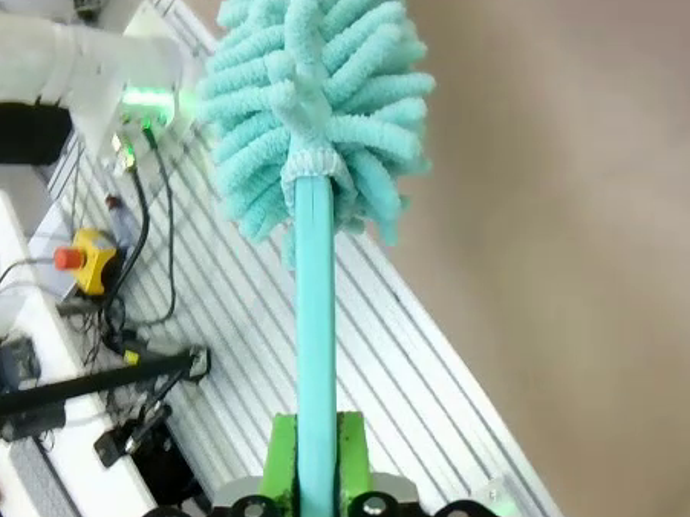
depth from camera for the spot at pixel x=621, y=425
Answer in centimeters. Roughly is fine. 34 centimeters
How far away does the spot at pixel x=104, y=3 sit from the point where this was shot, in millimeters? 1978 millimeters
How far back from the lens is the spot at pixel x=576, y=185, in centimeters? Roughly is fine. 36 centimeters
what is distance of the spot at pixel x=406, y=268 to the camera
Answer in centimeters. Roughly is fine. 43 centimeters
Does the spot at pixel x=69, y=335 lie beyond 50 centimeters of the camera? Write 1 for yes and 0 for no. 1
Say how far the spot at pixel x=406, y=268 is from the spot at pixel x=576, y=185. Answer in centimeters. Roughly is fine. 14 centimeters
